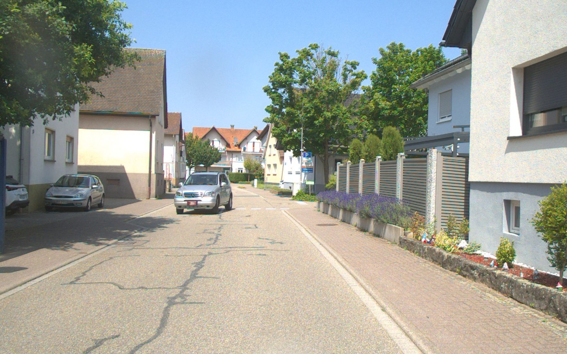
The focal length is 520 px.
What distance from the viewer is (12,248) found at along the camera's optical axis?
11107 mm

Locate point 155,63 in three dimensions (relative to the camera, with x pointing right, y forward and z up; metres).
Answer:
(-9.23, 37.55, 7.78)

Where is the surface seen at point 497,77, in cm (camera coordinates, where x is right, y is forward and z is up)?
(417, 995, 185)

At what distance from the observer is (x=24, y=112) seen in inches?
440

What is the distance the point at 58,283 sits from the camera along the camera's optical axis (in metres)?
7.96

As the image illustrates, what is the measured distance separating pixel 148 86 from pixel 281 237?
82.0ft

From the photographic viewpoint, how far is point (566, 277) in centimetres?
767

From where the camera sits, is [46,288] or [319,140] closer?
[46,288]

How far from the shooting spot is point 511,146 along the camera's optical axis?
9289 millimetres

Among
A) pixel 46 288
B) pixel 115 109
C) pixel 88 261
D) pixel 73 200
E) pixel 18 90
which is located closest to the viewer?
pixel 46 288

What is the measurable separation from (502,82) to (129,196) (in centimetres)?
2845

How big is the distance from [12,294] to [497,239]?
8313 millimetres

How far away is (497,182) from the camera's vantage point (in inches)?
386

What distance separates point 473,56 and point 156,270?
765 centimetres

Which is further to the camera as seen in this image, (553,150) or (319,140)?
(319,140)

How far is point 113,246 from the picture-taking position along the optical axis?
12389mm

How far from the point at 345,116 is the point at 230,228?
20278 mm

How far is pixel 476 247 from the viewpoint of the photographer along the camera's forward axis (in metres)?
9.56

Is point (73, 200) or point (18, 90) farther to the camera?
point (73, 200)

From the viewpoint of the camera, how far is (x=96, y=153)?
111 feet

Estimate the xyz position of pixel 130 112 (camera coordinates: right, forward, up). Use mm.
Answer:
(-9959, 33902, 4003)

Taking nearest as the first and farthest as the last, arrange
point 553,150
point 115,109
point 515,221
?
point 553,150
point 515,221
point 115,109

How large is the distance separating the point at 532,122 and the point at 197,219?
13.3 m
